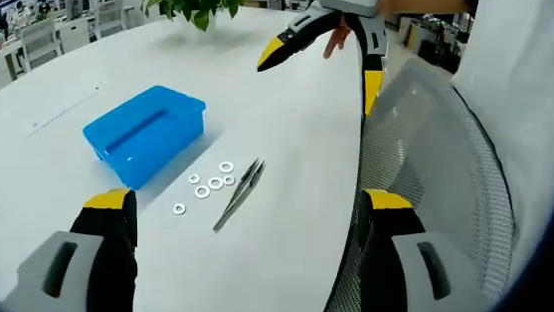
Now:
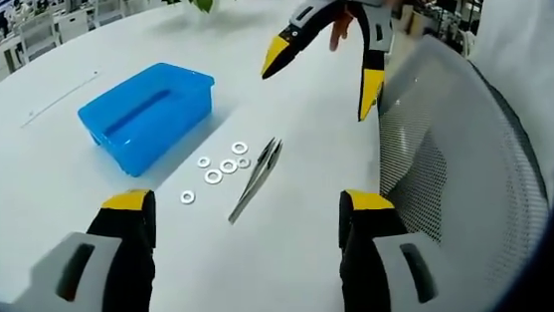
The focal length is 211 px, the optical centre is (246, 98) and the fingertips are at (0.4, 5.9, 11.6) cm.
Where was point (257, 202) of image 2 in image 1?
[242, 215]
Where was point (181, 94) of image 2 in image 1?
[176, 115]
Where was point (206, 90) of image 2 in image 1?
[198, 113]
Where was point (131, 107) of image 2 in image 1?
[131, 125]
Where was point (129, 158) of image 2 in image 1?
[130, 174]
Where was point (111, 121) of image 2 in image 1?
[113, 138]
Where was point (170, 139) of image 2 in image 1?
[165, 157]
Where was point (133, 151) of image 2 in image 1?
[133, 167]
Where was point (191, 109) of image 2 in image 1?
[184, 130]
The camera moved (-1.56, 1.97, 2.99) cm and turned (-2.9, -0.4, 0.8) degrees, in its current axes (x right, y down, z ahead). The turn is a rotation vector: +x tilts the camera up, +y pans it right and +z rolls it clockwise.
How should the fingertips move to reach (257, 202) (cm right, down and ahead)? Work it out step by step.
Match in image 1: (242, 215)
Lens distortion: too large to triangulate
Estimated depth ~ 18.7 cm
Right of the camera ~ 1.1 cm
Down from the camera ~ 10.2 cm
Offset = (right, down, depth) - fingertips = (1.1, 10.2, 18.7) - (0.4, 5.9, 11.6) = (0.7, 4.3, 7.1) cm
Is that point where the fingertips would close? no
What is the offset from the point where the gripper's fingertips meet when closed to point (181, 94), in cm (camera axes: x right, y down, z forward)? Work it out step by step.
Match in image 1: (176, 115)
Lens distortion: too large to triangulate
Estimated depth ~ 33.2 cm
Right of the camera ~ -10.6 cm
Down from the camera ~ -0.6 cm
Offset = (right, down, depth) - fingertips = (-10.6, -0.6, 33.2) - (0.4, 5.9, 11.6) = (-11.0, -6.5, 21.6) cm
Is that point where the fingertips would close? no
